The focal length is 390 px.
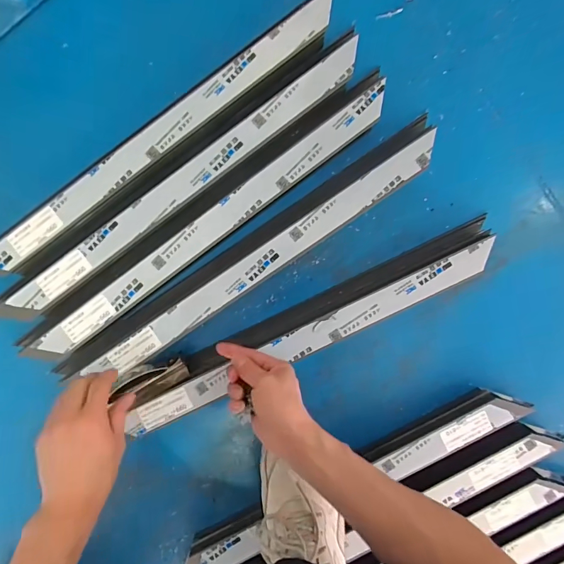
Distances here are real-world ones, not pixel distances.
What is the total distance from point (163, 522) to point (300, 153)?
565mm

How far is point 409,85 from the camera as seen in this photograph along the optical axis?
556mm

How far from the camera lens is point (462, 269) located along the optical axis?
0.519 m

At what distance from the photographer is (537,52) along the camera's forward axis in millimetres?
550

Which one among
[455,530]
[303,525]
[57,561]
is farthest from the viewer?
[303,525]

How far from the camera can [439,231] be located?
564mm

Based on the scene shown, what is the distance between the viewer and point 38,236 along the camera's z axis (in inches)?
19.92

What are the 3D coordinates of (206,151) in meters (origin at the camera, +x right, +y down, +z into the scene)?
(-0.099, -0.171, 0.510)

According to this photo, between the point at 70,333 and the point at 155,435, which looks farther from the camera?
the point at 155,435

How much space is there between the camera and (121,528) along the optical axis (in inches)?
22.69

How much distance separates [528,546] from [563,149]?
576 mm

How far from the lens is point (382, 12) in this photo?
1.792ft

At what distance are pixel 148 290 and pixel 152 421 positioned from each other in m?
0.177

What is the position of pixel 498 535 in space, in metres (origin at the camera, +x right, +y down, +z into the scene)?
(0.311, 0.364, 0.558)

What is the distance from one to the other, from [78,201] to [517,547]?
2.557ft

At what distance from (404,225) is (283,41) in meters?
0.294

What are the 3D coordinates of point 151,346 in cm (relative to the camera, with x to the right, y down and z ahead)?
(-17.4, 8.6, 52.0)

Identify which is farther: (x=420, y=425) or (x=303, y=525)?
(x=420, y=425)

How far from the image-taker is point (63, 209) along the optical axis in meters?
0.504

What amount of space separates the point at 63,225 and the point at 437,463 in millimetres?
597

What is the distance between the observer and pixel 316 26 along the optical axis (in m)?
0.501

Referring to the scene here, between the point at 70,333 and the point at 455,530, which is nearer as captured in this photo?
the point at 455,530

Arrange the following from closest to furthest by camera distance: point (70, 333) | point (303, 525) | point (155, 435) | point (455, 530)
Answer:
point (455, 530), point (303, 525), point (70, 333), point (155, 435)
